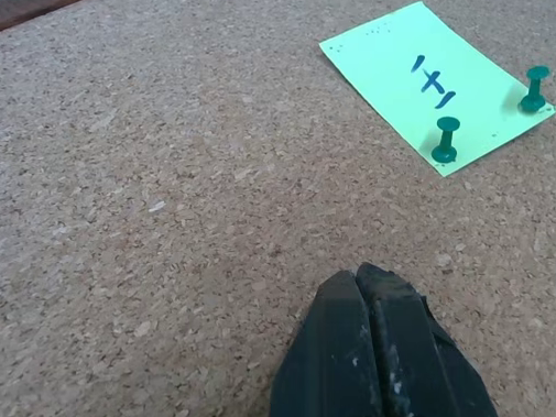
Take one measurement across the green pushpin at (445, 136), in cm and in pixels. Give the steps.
Real span ≈ 1.4 cm
Edges: (443, 163), (448, 117)
Span in pixels = √((448 - 443)² + (163 - 117)²) = 46 px
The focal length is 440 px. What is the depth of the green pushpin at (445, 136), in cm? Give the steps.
Depth = focal length · real span / span in pixels = 440 · 1.4 / 46 = 13.4 cm
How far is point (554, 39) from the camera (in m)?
0.19
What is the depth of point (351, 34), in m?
0.17
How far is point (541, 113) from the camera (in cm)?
14.6
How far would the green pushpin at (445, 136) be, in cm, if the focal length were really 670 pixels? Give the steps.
Depth = focal length · real span / span in pixels = 670 · 1.4 / 46 = 20.4 cm
